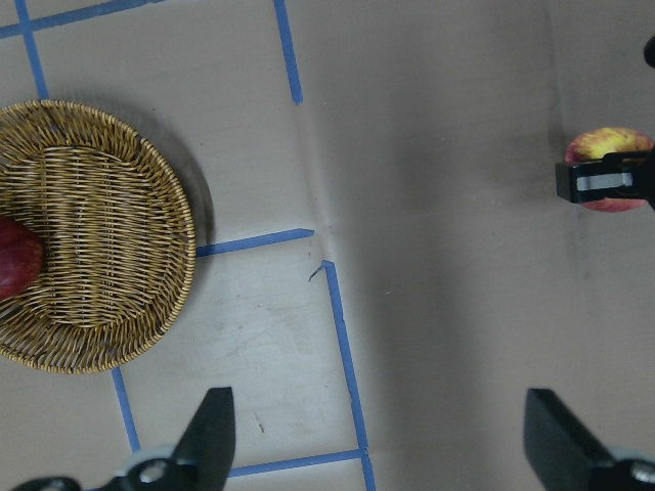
What's the range from the camera to the surface at (39, 320)?
It's roughly 46.2 cm from the lens.
The surface at (467, 316) to the surface at (379, 63), how far?
25.2 cm
Measure how far the surface at (158, 94) and the surface at (637, 87) are from each other.
Around 44.1 cm, point to point.
What's the camera depth reading for the surface at (158, 94)?
Estimated at 44.1 cm.
